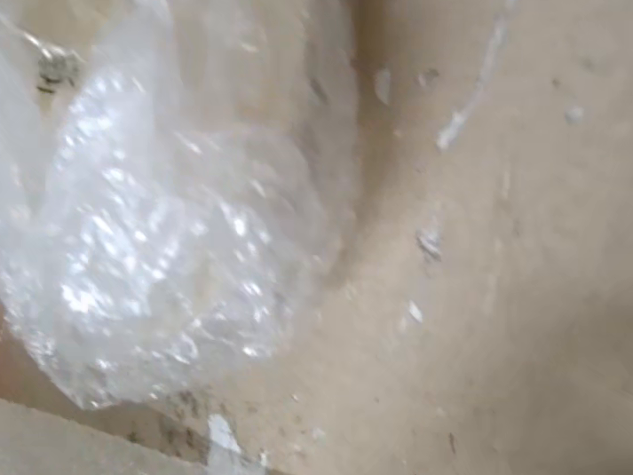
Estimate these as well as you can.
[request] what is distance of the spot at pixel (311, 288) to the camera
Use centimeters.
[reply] 12.6
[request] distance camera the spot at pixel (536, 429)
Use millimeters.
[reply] 107
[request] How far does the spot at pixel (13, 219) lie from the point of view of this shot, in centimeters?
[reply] 13.7
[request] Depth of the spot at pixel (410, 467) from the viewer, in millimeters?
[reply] 129
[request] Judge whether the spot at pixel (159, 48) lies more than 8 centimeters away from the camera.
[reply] yes
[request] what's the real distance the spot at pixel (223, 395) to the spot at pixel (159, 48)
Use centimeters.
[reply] 10.2
